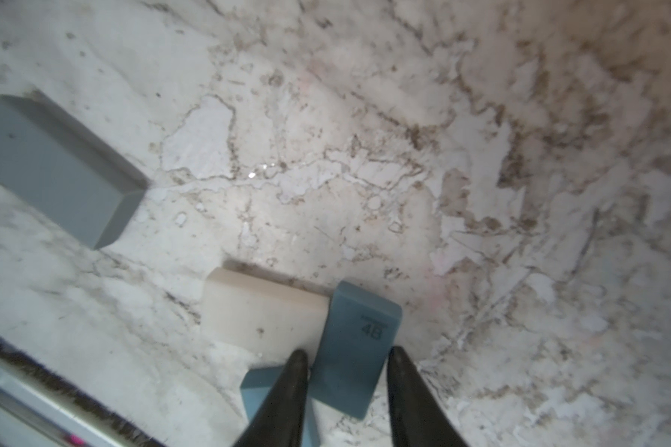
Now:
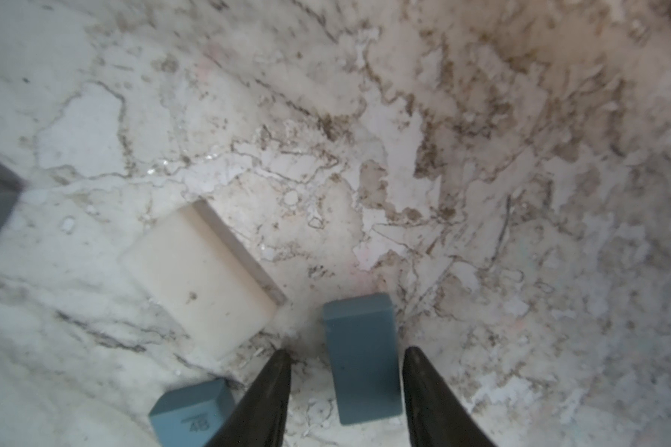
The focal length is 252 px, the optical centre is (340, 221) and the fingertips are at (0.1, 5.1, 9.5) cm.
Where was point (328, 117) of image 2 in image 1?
[416, 127]
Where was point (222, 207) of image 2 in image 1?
[311, 209]
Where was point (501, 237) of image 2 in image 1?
[584, 251]
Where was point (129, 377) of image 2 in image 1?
[219, 354]
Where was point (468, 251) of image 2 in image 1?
[546, 263]
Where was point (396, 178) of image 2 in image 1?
[478, 187]
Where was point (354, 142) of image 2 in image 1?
[439, 151]
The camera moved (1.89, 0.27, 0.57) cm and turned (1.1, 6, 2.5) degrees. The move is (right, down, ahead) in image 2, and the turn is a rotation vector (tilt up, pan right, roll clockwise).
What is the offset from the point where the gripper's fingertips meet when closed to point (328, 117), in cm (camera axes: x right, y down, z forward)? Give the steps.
Match in image 1: (416, 127)
Lens distortion: small
Without the rotation = (416, 127) rotated by (-1.1, -6, -2.5) degrees = (384, 132)
Parallax in x = 384 − 328 = 56 px
Pixels from centre = 384 − 340 = 44 px
Depth = (focal length × move right − pixels from centre × move ahead) ÷ parallax = (252 × 1.89 − 44 × 0.57) ÷ 56 = (476.28 − 25.08) ÷ 56 = 451.2 ÷ 56 = 8.1 cm
Right of the camera ≈ -0.4 cm
Down from the camera ≈ -3.1 cm
From the fingertips = (right, down, depth) − fingertips = (-0.4, -3.1, 8.1) − (0.1, 5.1, 9.5) = (-0.5, -8.2, -1.4) cm
Is that point where the fingertips would close? no
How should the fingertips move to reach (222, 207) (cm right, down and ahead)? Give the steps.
Match in image 1: (311, 209)
Lens distortion: small
Without the rotation = (311, 209) rotated by (-1.1, -6, -2.5) degrees = (283, 216)
Parallax in x = 283 − 222 = 61 px
Pixels from centre = 283 − 340 = -57 px
Depth = (focal length × move right − pixels from centre × move ahead) ÷ parallax = (252 × 1.89 − (-57) × 0.57) ÷ 61 = (476.28 − (-32.49)) ÷ 61 = 508.77 ÷ 61 = 8.3 cm
Right of the camera = (x − centre x) × depth ÷ focal length = (222 − 340) × 8.3 ÷ 252 = -3.9 cm
Down from the camera = (y − centre y) × depth ÷ focal length = (207 − 221) × 8.3 ÷ 252 = -0.5 cm
From the fingertips = (right, down, depth) − fingertips = (-3.9, -0.5, 8.3) − (0.1, 5.1, 9.5) = (-4.0, -5.6, -1.2) cm
Is that point where the fingertips would close? no
